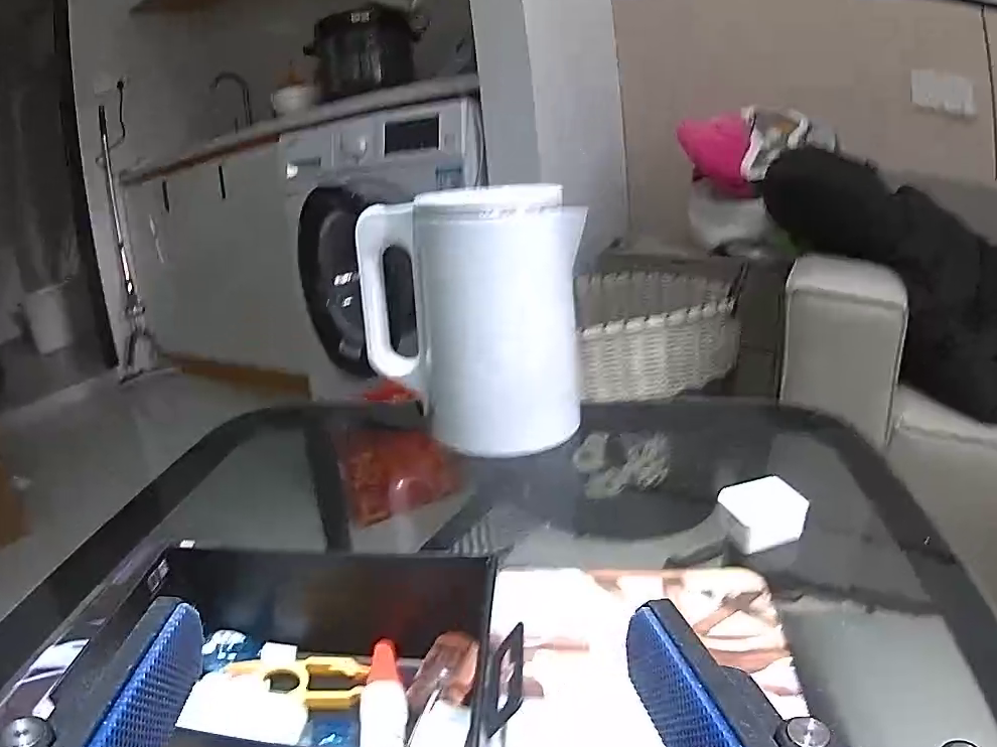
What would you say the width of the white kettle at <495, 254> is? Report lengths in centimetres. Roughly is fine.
19
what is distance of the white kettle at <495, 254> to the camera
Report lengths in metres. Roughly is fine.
0.47
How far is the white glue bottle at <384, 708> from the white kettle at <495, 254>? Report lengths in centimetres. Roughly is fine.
35
